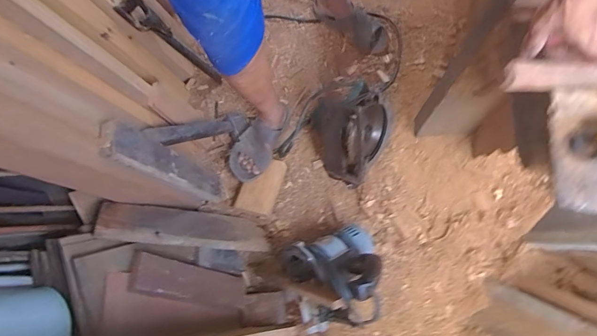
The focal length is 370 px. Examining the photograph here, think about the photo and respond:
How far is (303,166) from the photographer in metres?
1.062

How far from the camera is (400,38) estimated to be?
3.927 feet

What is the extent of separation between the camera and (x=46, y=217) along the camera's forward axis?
2.920 ft

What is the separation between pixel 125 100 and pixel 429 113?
73.3cm

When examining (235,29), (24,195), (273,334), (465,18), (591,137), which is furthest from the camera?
(465,18)

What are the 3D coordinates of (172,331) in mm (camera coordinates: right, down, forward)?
(-241, 316, 715)

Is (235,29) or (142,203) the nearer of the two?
(235,29)

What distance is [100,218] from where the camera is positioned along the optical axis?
79.7 centimetres

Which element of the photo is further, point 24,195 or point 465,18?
point 465,18

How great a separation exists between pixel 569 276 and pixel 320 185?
653 millimetres

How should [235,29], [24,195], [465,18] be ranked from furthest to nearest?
[465,18] > [24,195] > [235,29]

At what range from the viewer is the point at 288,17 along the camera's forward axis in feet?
4.118

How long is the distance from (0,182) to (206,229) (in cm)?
47.2

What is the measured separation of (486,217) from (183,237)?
75.6 cm

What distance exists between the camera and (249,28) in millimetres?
673

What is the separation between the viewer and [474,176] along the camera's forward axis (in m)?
0.961

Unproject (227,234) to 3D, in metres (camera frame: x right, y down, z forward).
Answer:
(-0.171, 0.162, 0.904)

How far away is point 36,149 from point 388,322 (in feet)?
2.612

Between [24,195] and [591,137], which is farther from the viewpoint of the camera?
[24,195]

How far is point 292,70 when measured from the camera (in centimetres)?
119.2

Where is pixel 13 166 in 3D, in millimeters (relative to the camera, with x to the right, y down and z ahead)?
(-492, -2, 666)

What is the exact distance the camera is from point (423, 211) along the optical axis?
3.203 feet

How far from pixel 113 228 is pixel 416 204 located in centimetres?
73.3
